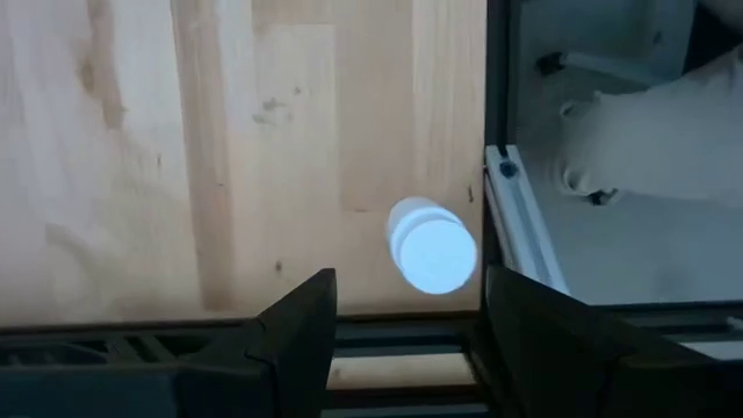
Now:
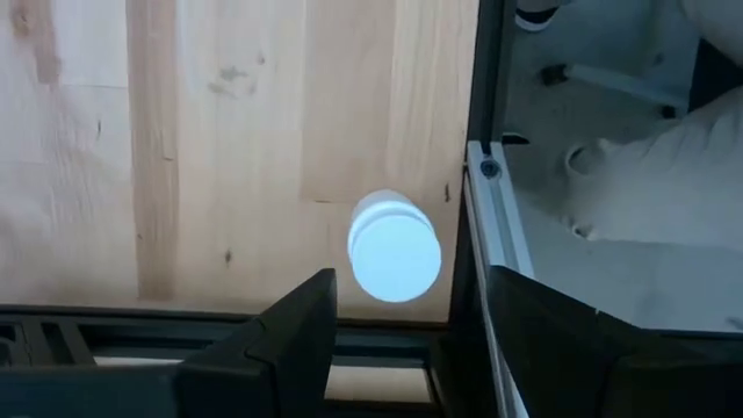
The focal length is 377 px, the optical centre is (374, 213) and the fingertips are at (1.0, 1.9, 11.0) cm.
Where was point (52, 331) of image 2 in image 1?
[135, 343]
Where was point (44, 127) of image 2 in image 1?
[113, 166]
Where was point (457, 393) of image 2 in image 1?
[496, 374]
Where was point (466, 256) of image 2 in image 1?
[492, 250]
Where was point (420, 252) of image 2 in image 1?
[455, 250]
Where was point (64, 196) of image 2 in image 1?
[132, 225]
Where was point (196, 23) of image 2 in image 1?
[239, 64]
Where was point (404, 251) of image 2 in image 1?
[444, 251]
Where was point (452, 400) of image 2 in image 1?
[493, 380]
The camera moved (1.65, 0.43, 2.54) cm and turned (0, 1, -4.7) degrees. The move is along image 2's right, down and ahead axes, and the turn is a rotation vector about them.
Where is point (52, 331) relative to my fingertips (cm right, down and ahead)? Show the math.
Same point in image 1: (135, 343)
Lens distortion: small
With the camera's turn undone = (135, 343) rotated by (0, -1, 4.7) degrees = (116, 324)
Shift in x = 116 - 52 = 64 px
Pixels from centre = 116 - 374 = -258 px
Depth = (focal length * move right - pixels from centre * move ahead) / shift = (377 * 1.65 - (-258) * 2.54) / 64 = (622.05 - (-655.32)) / 64 = 1277.37 / 64 = 20.0 cm
Right of the camera ≈ -17.3 cm
Down from the camera ≈ 6.4 cm
From the fingertips = (right, down, depth) - fingertips = (-17.3, 6.4, 20.0) - (1.0, 1.9, 11.0) = (-18.3, 4.5, 9.0) cm
Would the fingertips close on that exact spot? no
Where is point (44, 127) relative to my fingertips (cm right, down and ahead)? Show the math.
Same point in image 1: (113, 166)
Lens distortion: small
With the camera's turn undone = (113, 166) rotated by (0, -1, 4.7) degrees = (108, 144)
Shift in x = 108 - 44 = 64 px
Pixels from centre = 108 - 374 = -266 px
Depth = (focal length * move right - pixels from centre * move ahead) / shift = (377 * 1.65 - (-266) * 2.54) / 64 = (622.05 - (-675.64)) / 64 = 1297.69 / 64 = 20.3 cm
Right of the camera ≈ -18.0 cm
Down from the camera ≈ -4.7 cm
From the fingertips = (right, down, depth) - fingertips = (-18.0, -4.7, 20.3) - (1.0, 1.9, 11.0) = (-19.0, -6.6, 9.3) cm
Would the fingertips close on that exact spot? no
